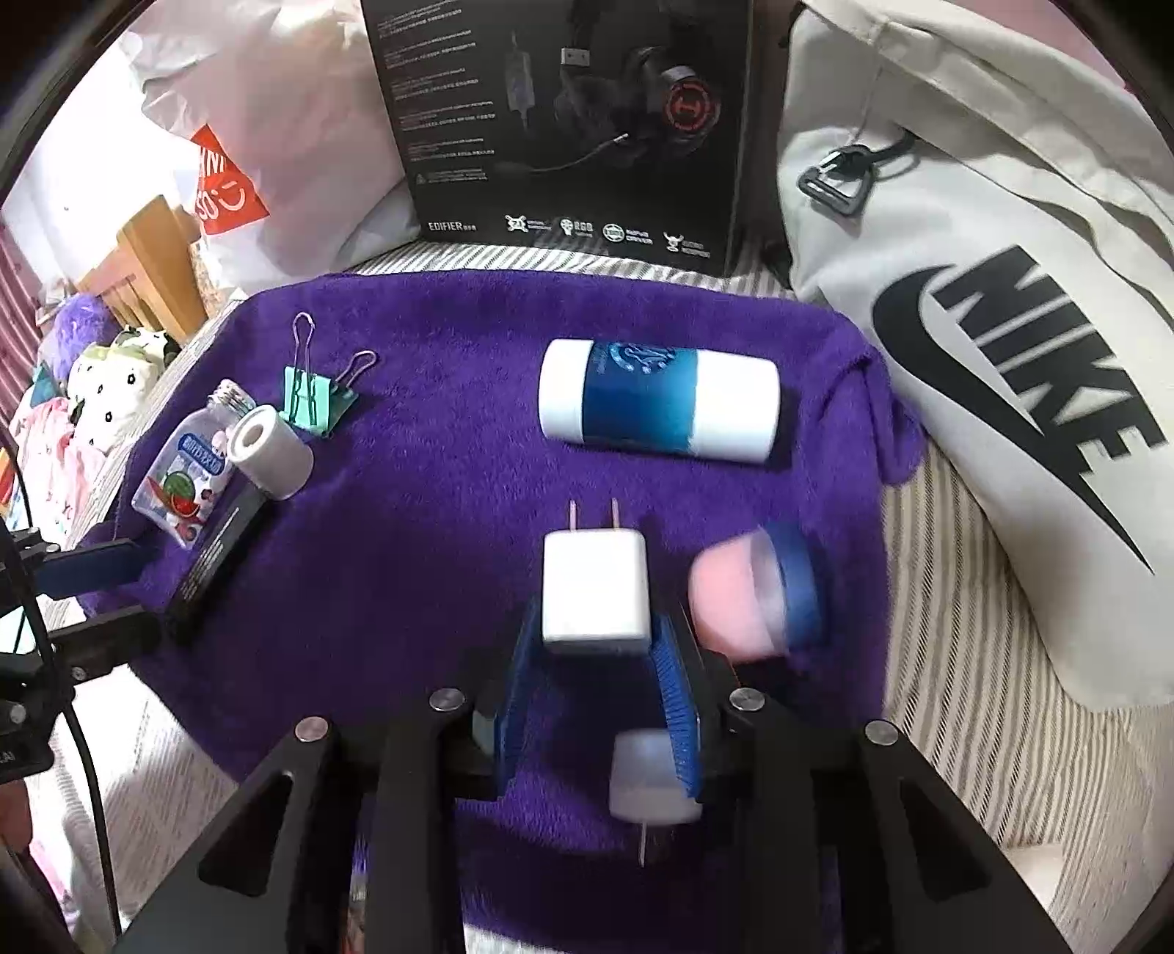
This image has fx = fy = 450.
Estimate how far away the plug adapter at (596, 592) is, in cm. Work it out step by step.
True size ≈ 3.1 cm
Edge pixels: (596, 528), (596, 652)
Size in the image = 652 - 528 = 124 px
Depth = focal length × true size / size in the image = 450 × 3.1 / 124 = 11.2 cm
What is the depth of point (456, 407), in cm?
17.3
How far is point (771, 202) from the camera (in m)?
0.189
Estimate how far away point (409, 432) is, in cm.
16.8
